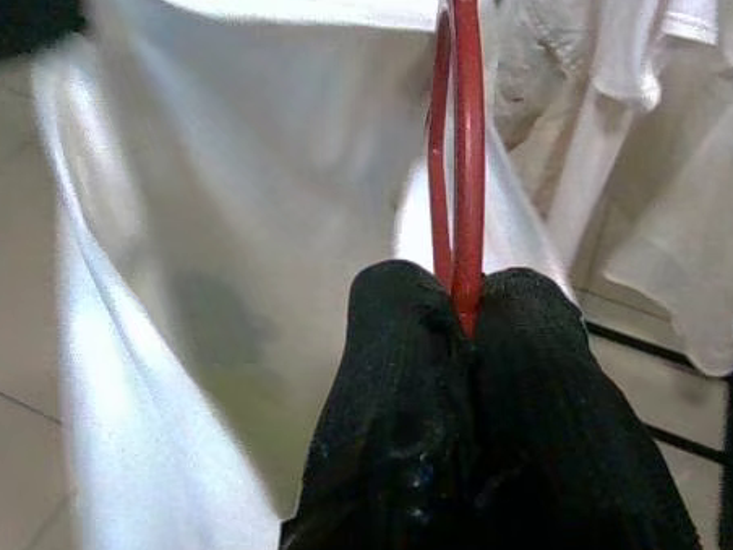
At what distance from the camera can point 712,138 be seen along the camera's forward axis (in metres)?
0.609

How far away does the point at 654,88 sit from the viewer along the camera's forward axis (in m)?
0.448

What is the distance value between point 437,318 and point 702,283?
731 millimetres

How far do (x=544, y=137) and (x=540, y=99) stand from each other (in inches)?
1.43

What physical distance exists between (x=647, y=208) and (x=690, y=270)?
3.34 inches

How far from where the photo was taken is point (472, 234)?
9.3 centimetres

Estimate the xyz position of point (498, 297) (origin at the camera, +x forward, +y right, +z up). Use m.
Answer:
(0.084, 0.017, -0.003)

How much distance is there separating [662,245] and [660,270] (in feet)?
0.115

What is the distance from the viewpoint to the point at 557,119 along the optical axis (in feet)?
1.855

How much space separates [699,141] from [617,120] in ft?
0.579

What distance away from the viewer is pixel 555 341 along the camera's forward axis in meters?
0.071

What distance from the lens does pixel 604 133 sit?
0.525m

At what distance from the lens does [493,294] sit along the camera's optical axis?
8.6 cm

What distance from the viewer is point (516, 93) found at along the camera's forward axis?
22.95 inches

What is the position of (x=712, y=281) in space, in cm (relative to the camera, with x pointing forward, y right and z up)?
(69.5, 38.1, -0.7)

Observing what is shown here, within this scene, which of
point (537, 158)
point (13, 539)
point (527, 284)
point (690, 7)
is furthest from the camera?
point (13, 539)

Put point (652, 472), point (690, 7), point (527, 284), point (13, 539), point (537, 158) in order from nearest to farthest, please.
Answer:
point (652, 472)
point (527, 284)
point (690, 7)
point (537, 158)
point (13, 539)

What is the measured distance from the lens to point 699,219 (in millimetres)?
674

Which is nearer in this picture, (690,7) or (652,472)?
(652,472)

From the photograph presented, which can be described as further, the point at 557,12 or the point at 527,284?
the point at 557,12

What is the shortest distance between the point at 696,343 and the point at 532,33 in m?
0.447

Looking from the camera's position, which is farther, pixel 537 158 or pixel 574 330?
pixel 537 158

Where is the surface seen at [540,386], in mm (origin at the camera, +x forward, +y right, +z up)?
(65, 17, -11)
